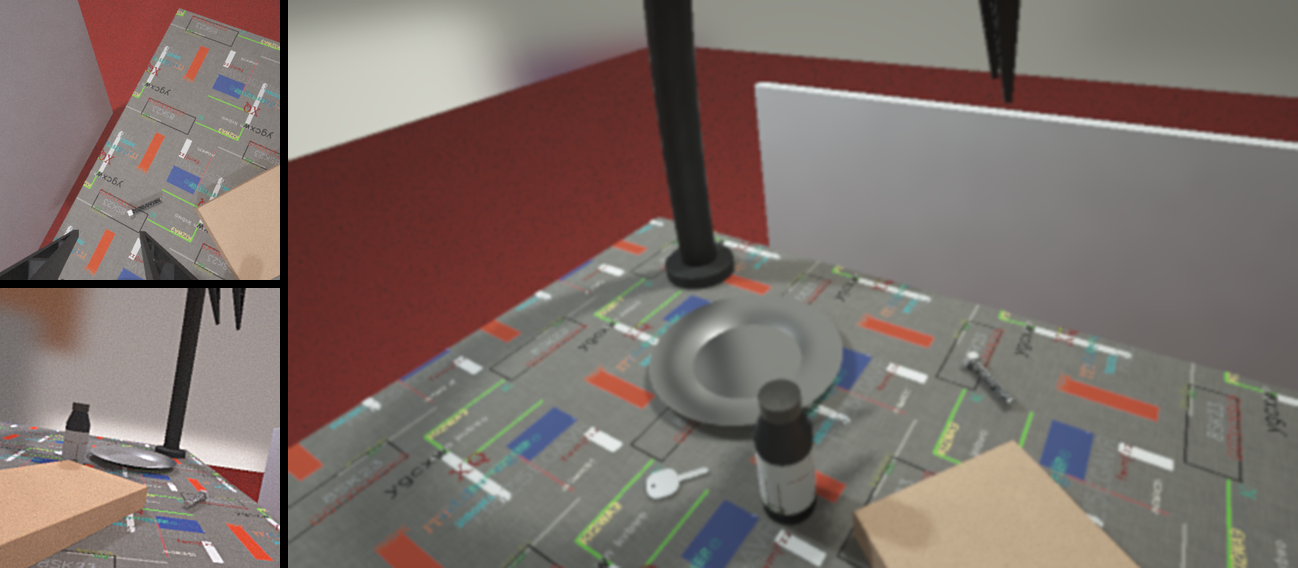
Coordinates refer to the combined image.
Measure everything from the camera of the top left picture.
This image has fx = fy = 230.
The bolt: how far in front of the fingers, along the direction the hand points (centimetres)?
Along the gripper's pointing direction, the bolt lies ahead of the fingertips by 25.9 cm.
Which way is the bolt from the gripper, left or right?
For alignment with the bolt, the direction of travel is right.
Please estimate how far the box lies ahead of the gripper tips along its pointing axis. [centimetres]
Ignoring sideways offset, the box is ahead of the fingertips along the approach axis by 22.0 cm.
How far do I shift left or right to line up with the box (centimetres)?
The left/right gap between the gripper fingers and the box measures 26.4 cm right.
